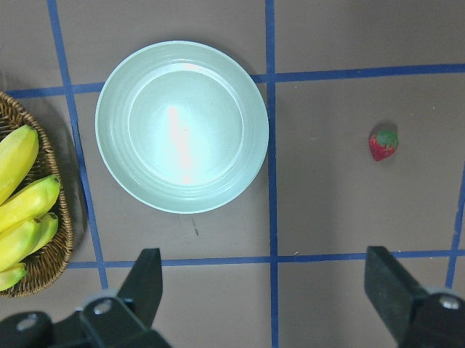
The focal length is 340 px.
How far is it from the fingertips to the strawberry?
roughly 27.7cm

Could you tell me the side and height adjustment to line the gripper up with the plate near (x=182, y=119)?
left: 8.3cm, up: 5.1cm

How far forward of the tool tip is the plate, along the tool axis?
roughly 25.0cm

